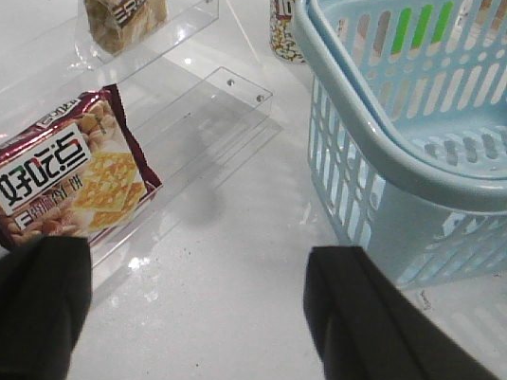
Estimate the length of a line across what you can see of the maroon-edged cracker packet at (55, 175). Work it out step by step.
True size ≈ 10.9 cm
Edge pixels: (29, 127), (90, 236)
Apparent size = √((90 - 29)² + (236 - 127)²) = 125 px
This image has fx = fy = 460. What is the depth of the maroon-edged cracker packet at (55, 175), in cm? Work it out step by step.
Distance = focal length · true size / apparent size = 460 · 10.9 / 125 = 40.1 cm
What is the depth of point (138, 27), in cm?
43.3
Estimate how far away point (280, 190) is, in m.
0.47
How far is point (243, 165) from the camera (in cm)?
49.6
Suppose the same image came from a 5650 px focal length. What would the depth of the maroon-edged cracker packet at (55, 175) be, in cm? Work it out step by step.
Distance = focal length · true size / apparent size = 5650 · 10.9 / 125 = 492.7 cm
